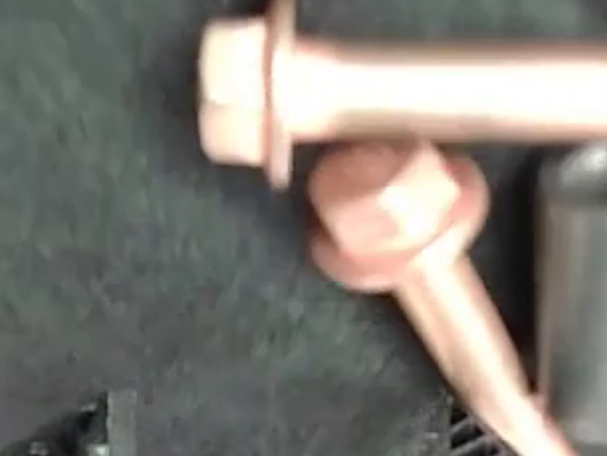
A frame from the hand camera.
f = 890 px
Depth estimate for the surface at [588, 14], please. Use cm.

9.8 cm.

Estimate the camera's range to the surface at [360, 2]. Use cm.

9.9 cm.

Does the surface at [201, 274] or the surface at [411, 123] sit farther from the camera?

The surface at [201, 274].

Report the depth value at the surface at [576, 381]. Use cm.

11.1 cm.

Which one is less deep in the scene, the surface at [147, 405] or the surface at [2, 36]?

The surface at [2, 36].

